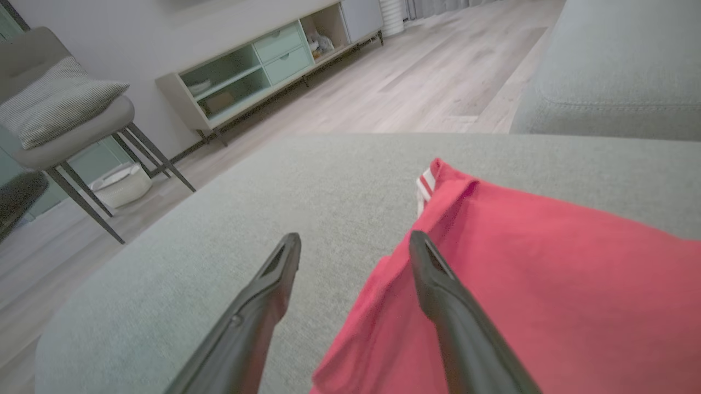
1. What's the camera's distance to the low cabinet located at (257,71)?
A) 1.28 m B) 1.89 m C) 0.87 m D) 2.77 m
B
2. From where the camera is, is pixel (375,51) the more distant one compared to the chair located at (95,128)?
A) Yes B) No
A
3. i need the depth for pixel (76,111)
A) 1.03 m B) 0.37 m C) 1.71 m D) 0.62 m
A
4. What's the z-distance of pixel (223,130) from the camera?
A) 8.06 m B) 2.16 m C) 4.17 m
B
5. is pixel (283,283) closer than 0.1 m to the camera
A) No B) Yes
B
